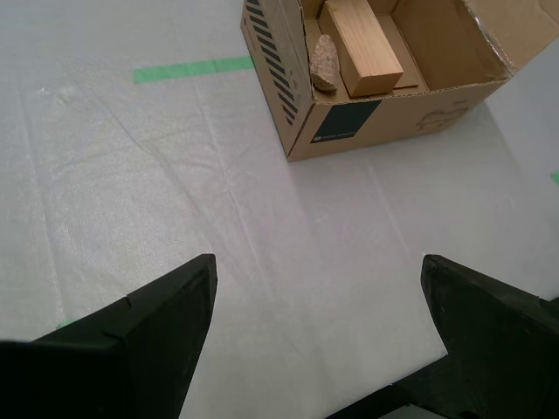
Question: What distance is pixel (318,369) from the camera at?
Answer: approx. 28.5 centimeters

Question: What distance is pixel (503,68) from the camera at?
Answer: approx. 32.5 centimeters

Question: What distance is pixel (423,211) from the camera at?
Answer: approx. 35.8 centimeters

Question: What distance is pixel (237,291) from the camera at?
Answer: approx. 29.1 centimeters

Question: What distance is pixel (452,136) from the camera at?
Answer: approx. 40.3 centimeters

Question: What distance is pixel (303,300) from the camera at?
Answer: approx. 30.1 centimeters

